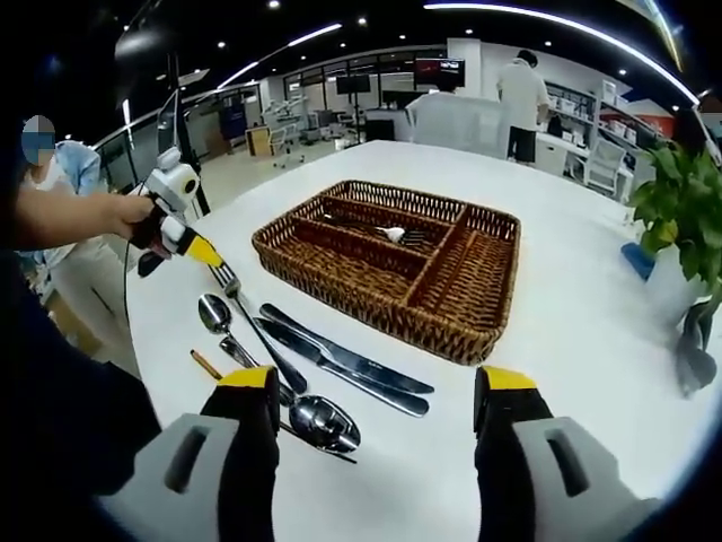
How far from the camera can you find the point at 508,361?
0.676 feet

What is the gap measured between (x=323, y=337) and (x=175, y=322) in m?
0.245

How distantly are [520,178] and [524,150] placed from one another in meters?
1.805

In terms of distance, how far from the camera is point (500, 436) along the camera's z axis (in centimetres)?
5.2

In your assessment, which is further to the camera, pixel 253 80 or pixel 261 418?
pixel 253 80

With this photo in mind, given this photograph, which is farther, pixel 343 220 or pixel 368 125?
pixel 368 125

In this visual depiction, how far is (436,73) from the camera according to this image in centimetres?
208.8

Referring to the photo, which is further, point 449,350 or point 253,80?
point 253,80

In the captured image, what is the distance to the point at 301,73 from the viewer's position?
4.586 m

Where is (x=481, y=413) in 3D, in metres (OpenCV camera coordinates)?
(0.043, 0.061, 0.075)

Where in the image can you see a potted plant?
[677, 215]

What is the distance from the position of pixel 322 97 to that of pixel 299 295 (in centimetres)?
628.7

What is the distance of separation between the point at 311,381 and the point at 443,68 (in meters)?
3.112

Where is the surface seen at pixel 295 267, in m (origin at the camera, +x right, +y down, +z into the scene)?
(-0.096, 0.005, 0.279)

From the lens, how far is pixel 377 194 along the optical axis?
0.459m

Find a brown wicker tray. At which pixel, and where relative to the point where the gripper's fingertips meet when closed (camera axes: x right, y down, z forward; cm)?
[372, 311], offset (-1.3, -0.6, 11.3)

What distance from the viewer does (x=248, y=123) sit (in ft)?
16.304

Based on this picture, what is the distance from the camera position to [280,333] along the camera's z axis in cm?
25.2

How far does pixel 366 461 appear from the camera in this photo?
0.146 meters
